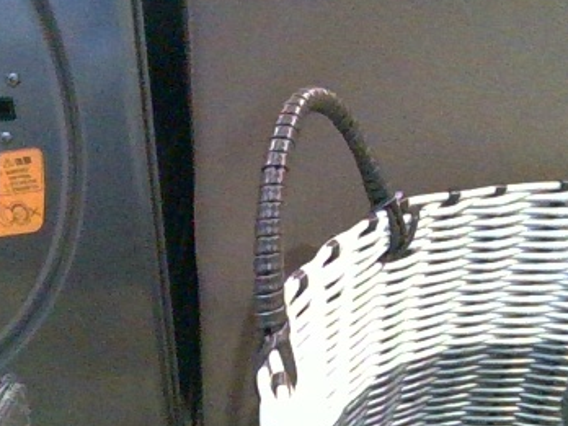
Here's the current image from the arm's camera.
Along the viewing direction, how far away is the orange-yellow warning sticker @ 17,193, in mm? 414 mm.
Is the spot at pixel 555,119 at less than 200 mm from the camera? No.
Which is closer: the spot at pixel 239,128, the dark looped handle @ 271,213? The dark looped handle @ 271,213.
How far does the spot at pixel 292,116 lie from the point of view of this shot, in mm? 266 mm.
Give the depth of the spot at pixel 115,17 relative to the camera. Answer in mm. 365 mm.
